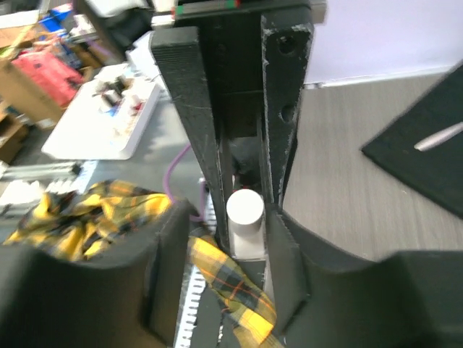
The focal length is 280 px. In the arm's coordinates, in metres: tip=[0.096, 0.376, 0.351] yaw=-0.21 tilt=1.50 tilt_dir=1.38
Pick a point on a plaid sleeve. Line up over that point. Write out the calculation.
Plaid sleeve: at (247, 304)
Where the gripper would land: (234, 219)
Offset right in the image: about -0.053 m (measured parallel to the ground, though from here the point appears right of the landing spot)
Offset up in the image: about 0.010 m (measured parallel to the ground, though from here the point appears below the landing spot)
Image right, in the arm's axes = (cos(yaw), sin(yaw)) = (cos(-0.21), sin(-0.21)) = (0.978, -0.208)
Image up, in the arm's axes = (-sin(yaw), cos(yaw)) = (0.208, 0.978)
Move = offset right * image right + offset up * image up = -0.053 * (0.978, -0.208) + 0.010 * (0.208, 0.978) = (-0.050, 0.021) m
Goal = tip + move = (0.096, 0.376) + (-0.050, 0.021) = (0.046, 0.397) m
Length of the move = sqrt((-0.050)^2 + 0.021^2) = 0.054 m
Lined up already (within 0.02 m)? 0.054 >= 0.02, so no
